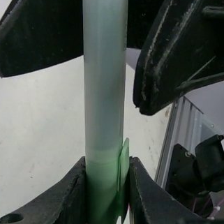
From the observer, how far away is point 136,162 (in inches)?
5.06

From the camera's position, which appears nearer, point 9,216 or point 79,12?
point 9,216

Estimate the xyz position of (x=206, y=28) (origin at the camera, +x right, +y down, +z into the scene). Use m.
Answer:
(0.032, -0.028, 0.091)

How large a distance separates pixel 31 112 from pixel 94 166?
1.236 feet

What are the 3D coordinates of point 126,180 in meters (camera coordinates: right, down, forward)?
(0.006, 0.030, 0.119)

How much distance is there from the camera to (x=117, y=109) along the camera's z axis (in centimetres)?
10.5

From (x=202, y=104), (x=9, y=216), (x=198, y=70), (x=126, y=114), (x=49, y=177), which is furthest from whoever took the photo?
(x=202, y=104)

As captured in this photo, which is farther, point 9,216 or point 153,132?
point 153,132

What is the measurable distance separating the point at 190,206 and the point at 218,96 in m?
0.365

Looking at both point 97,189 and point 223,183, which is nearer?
point 97,189

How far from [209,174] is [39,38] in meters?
0.447

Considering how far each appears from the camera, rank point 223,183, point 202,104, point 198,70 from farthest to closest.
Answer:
point 202,104 > point 223,183 > point 198,70

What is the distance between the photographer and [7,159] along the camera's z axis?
397mm

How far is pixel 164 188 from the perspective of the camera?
53.3 centimetres

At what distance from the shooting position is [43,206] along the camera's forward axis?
83mm

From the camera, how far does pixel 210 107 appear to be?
2.607 ft

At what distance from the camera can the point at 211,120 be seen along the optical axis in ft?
2.675

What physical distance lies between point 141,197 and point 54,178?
358mm

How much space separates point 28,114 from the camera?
0.456 metres

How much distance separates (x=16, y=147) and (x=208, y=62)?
366 mm

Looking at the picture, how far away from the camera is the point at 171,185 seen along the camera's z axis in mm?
539

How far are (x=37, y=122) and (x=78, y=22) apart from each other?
0.365m

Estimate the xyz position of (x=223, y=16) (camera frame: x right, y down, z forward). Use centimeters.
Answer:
(4.2, -3.6, 9.9)
